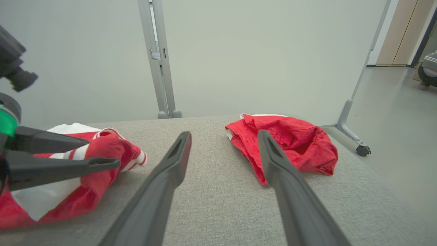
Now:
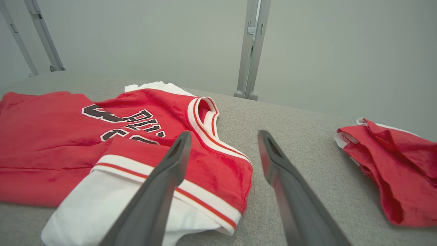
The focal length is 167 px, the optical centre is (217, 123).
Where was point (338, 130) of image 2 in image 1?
[226, 128]
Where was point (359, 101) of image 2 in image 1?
[261, 96]
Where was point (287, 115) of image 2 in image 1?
[193, 125]
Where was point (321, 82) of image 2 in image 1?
[228, 88]
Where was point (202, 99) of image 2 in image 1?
[104, 133]
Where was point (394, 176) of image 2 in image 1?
[257, 151]
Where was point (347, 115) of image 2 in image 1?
[256, 109]
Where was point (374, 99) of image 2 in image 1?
[270, 92]
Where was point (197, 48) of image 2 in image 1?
[106, 79]
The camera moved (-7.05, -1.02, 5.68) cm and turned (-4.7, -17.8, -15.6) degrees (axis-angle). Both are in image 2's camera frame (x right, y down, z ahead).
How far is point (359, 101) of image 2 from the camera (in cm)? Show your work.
In image 1: (261, 96)
Lens distortion: too large to triangulate
Depth ≈ 61.8 cm
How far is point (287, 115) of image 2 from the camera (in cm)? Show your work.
In image 1: (193, 125)
Lens distortion: small
Corrected for the turn = (193, 125) rotated by (4.7, 17.8, 15.6) degrees = (247, 112)
Shift in x = 247 - 287 = -40 px
Pixels from centre = 247 - 217 = 30 px
Depth = (focal length · move right - pixels from centre · move ahead) / shift = (167 · (-7.05) - 30 · 5.68) / (-40) = (-1177.35 - 170.4) / (-40) = -1347.75 / (-40) = 33.7 cm
